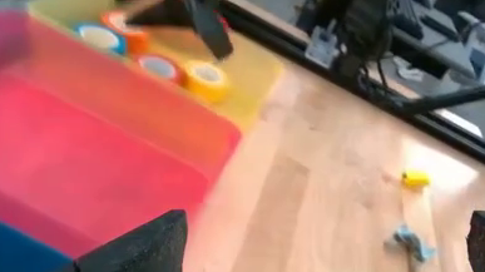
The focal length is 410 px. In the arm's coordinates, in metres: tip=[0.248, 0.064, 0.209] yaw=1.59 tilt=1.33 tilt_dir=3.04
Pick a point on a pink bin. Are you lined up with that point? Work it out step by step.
Pink bin: at (70, 143)
Spot straight below the gripper: below the picture
Error right in the picture ≈ -0.140 m
Error up in the picture ≈ 0.236 m
Picture right, in the arm's axes = (cos(yaw), sin(yaw)) = (cos(1.59), sin(1.59)) = (-0.019, 1.000)
Picture up, in the arm's axes = (-sin(yaw), cos(yaw)) = (-1.000, -0.019)
Move = error right * picture right + error up * picture up = -0.140 * (-0.019, 1.000) + 0.236 * (-1.000, -0.019) = (-0.233, -0.144) m
Target = tip + move = (0.248, 0.064) + (-0.233, -0.144) = (0.015, -0.080) m
Length of the move = sqrt((-0.233)^2 + (-0.144)^2) = 0.274 m
Lined up (within 0.02 m)? 0.274 >= 0.02, so no
